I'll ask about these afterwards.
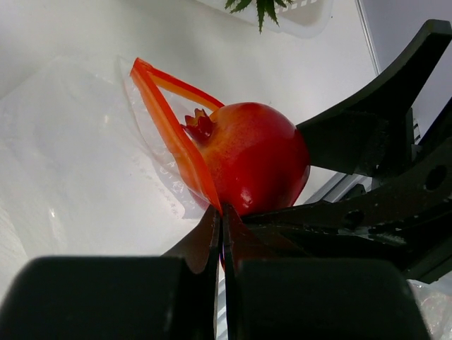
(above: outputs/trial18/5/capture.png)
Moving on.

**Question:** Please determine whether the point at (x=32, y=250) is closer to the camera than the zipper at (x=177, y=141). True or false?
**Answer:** False.

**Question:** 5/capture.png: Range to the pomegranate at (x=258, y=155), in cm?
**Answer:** 14.1

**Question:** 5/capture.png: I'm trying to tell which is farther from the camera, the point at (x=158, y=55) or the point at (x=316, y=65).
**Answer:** point at (x=316, y=65)

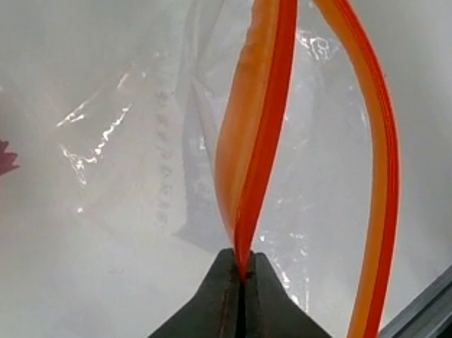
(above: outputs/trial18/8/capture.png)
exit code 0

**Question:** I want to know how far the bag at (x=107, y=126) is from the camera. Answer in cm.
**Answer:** 31.3

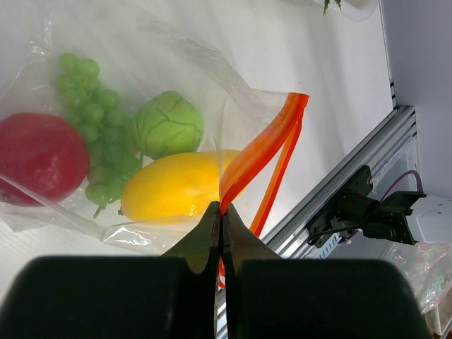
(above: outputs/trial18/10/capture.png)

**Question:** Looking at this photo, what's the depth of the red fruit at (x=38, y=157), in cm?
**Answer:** 21.3

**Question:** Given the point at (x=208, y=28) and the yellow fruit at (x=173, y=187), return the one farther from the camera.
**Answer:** point at (x=208, y=28)

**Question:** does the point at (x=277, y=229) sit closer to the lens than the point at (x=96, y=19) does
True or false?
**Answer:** False.

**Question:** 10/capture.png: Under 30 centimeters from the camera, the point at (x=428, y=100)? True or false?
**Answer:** False.

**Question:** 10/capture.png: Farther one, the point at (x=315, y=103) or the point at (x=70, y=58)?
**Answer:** point at (x=315, y=103)

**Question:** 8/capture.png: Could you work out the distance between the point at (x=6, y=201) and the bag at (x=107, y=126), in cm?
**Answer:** 6.6

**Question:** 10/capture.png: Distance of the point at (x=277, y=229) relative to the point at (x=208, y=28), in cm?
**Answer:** 32.9

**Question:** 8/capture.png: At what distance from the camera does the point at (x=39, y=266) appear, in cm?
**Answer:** 31.2

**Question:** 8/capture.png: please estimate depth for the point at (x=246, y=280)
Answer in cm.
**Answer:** 11.8

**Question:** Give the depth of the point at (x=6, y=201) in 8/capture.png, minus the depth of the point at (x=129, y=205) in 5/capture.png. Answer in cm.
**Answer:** -5.0

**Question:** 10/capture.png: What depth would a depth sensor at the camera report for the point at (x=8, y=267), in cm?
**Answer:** 26.8

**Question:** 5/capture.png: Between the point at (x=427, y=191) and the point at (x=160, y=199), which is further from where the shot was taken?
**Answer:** point at (x=160, y=199)

